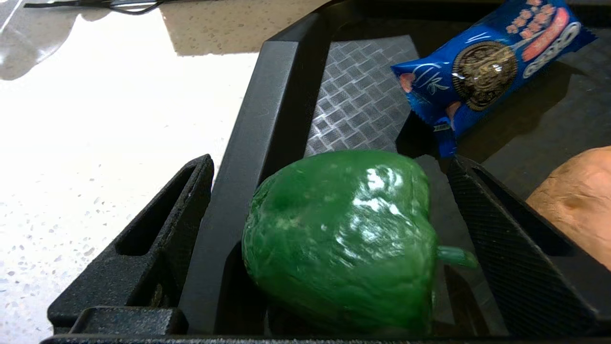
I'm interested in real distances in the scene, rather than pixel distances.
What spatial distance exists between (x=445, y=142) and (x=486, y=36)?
5.8cm

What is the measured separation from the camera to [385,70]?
0.215 meters

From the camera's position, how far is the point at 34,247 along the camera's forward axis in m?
0.207

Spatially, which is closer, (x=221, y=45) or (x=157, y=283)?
(x=157, y=283)

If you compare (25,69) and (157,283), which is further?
(25,69)

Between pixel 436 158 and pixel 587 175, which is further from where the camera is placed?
pixel 436 158

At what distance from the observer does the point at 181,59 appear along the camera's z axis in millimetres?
261

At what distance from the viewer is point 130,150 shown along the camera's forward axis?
22.9cm

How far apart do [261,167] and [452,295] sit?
11.8 cm

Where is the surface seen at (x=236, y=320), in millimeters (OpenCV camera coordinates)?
(-35, 72, 150)

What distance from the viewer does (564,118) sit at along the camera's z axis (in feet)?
0.594

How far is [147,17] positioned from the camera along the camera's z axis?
0.953 ft

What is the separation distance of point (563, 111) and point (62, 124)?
0.359 meters

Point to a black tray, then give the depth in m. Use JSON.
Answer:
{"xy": [267, 119], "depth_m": 0.188}

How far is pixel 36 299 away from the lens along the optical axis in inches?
7.54

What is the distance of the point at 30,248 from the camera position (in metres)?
0.206

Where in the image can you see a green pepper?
(342, 239)

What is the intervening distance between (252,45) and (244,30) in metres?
0.021

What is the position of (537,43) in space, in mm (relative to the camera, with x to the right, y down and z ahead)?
(121, -68, 159)
